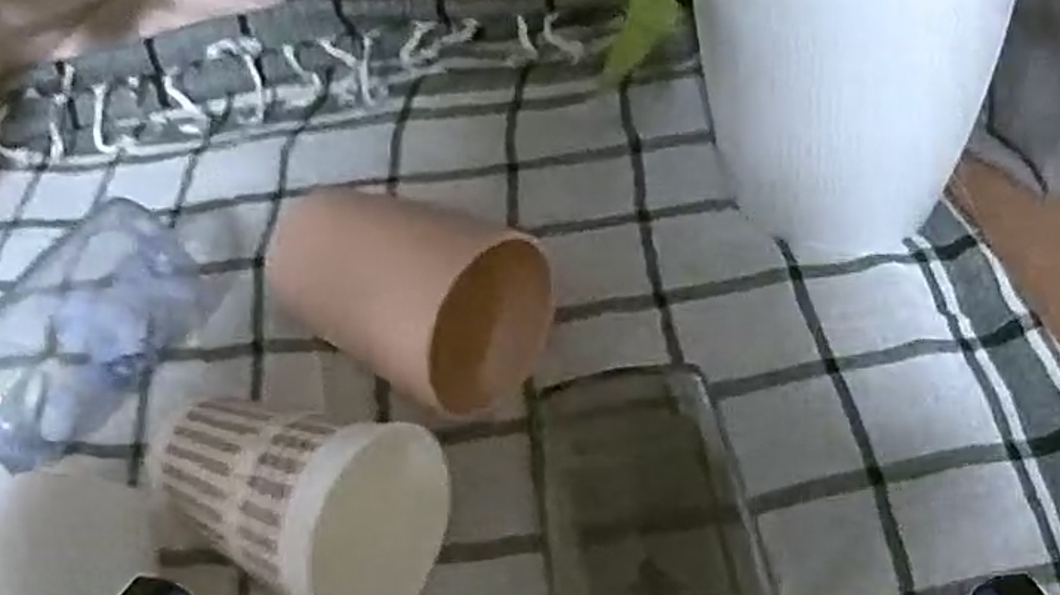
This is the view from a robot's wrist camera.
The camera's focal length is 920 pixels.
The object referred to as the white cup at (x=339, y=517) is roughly 97 mm long.
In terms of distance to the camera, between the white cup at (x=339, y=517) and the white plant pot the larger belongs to the white plant pot.
